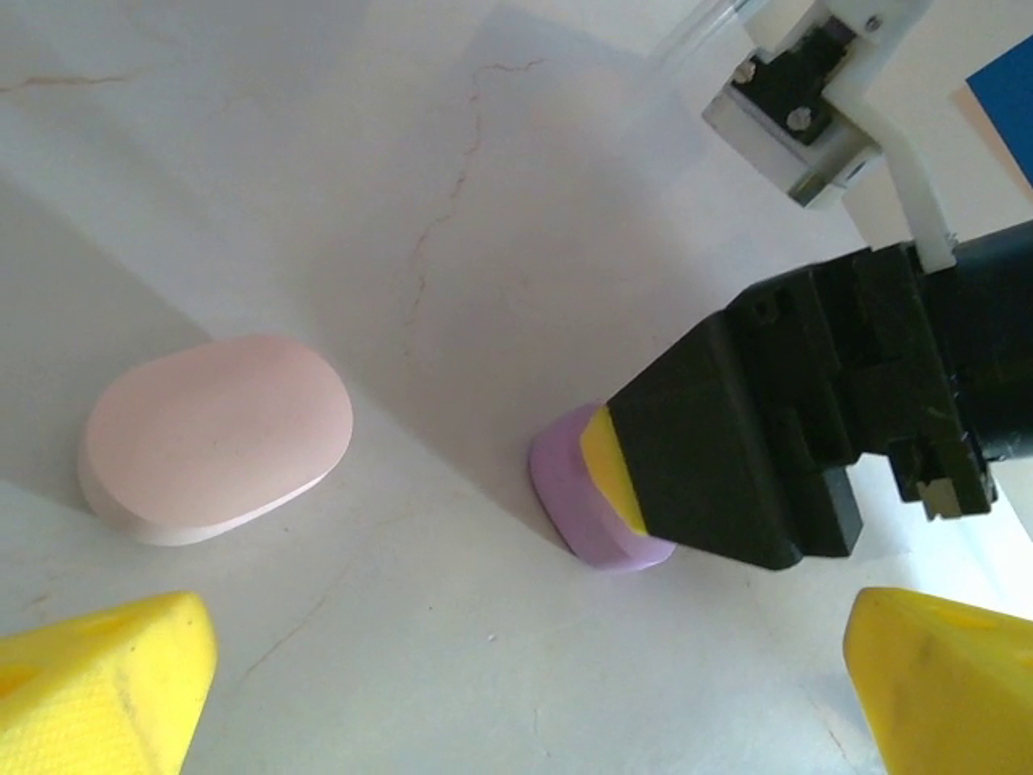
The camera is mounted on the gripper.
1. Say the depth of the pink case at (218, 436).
roughly 137 mm
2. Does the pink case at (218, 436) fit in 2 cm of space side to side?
no
